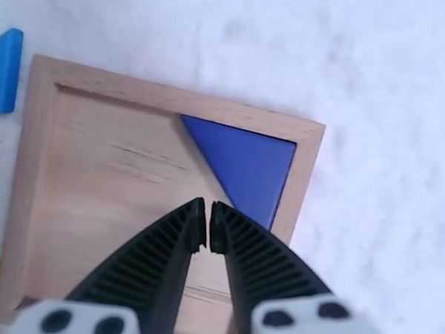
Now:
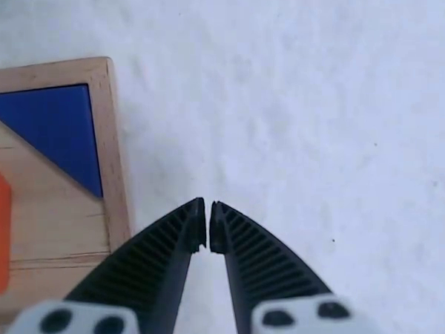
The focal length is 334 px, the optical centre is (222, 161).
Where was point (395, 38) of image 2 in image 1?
out of view
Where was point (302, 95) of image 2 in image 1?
out of view
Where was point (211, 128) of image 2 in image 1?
[383, 219]
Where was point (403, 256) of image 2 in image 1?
out of view
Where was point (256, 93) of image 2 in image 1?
[438, 203]
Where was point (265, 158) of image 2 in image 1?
[418, 262]
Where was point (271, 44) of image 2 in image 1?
out of view
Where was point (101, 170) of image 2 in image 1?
[271, 224]
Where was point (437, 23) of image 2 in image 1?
out of view
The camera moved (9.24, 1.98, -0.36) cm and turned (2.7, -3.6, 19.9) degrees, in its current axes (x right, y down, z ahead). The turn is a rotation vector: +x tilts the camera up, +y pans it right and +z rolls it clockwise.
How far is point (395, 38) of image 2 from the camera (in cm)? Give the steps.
In image 1: out of view, so can't triangulate
Depth by eye ≈ 14.4 cm
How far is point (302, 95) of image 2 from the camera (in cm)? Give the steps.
In image 1: out of view, so can't triangulate
Depth by eye ≈ 14.7 cm
